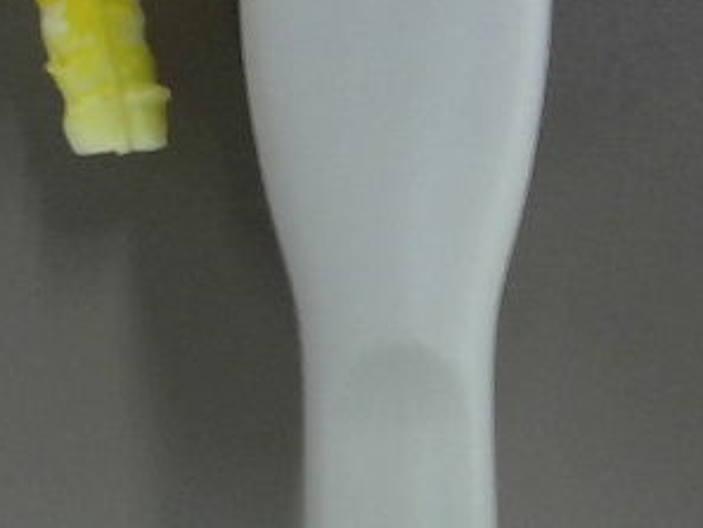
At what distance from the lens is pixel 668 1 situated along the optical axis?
20.2 cm

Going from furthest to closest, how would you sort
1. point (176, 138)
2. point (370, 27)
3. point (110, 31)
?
1. point (176, 138)
2. point (110, 31)
3. point (370, 27)

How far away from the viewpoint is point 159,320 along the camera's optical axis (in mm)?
207

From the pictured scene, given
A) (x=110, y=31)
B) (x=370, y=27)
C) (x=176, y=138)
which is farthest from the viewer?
(x=176, y=138)

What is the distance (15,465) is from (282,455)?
0.171 feet

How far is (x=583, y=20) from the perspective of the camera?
20.2 centimetres

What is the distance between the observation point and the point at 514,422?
0.693 ft

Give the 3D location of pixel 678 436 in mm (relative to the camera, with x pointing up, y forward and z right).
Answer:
(-33, 212, 63)

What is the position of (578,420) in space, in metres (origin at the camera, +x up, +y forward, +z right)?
(-0.030, 0.212, 0.043)

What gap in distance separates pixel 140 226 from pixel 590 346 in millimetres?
88

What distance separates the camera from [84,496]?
210 mm

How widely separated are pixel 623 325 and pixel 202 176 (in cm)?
8.4

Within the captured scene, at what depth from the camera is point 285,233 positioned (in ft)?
0.48

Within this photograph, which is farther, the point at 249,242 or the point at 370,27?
the point at 249,242

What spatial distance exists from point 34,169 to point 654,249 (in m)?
0.12

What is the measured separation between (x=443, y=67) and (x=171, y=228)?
83mm

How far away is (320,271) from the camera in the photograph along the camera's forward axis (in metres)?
0.14

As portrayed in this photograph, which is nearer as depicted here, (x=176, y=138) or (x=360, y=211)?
(x=360, y=211)

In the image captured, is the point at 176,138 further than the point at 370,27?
Yes

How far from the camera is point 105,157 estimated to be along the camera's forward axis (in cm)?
20.3

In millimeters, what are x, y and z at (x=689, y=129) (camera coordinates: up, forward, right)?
(25, 205, 62)

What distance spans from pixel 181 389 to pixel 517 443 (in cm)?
6.6

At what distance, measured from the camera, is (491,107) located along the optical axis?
0.460 feet
